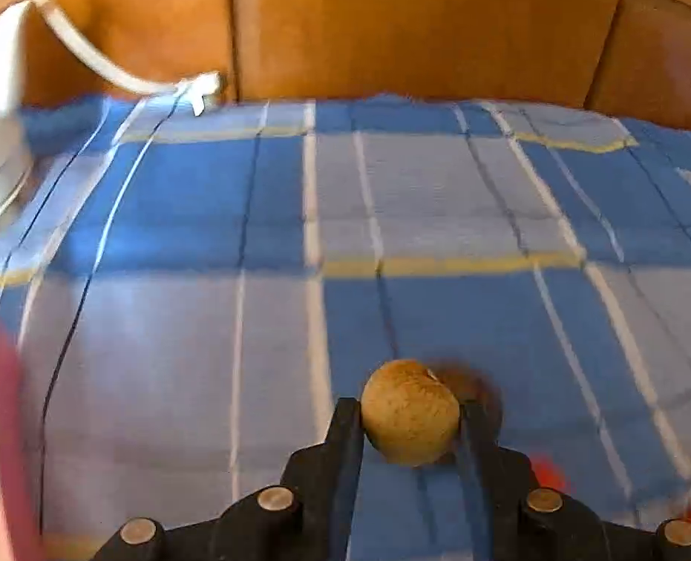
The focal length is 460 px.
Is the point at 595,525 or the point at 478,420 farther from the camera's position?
the point at 478,420

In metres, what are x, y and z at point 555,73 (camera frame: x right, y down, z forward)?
(0.220, -0.228, 0.420)

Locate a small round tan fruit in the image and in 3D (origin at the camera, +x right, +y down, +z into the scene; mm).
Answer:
(409,403), at (15, 30, 106)

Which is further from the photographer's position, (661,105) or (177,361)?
(661,105)

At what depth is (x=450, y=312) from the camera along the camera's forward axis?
0.785 ft

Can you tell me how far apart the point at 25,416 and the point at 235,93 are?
1.132ft

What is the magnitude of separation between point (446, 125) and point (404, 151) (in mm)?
63

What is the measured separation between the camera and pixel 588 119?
41.1cm

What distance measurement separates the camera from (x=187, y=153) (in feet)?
1.09

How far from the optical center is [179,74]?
1.272 feet

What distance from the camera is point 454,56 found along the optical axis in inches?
15.84

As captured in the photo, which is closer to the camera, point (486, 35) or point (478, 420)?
point (478, 420)

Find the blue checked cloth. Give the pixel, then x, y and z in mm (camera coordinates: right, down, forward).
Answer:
(485,221), at (92, -40, 291)

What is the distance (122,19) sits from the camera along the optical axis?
33.5 cm

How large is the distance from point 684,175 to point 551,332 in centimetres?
30.4

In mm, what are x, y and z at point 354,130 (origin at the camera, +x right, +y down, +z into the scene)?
(5, -123, 361)

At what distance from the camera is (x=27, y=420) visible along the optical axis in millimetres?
174

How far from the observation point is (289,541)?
0.230ft
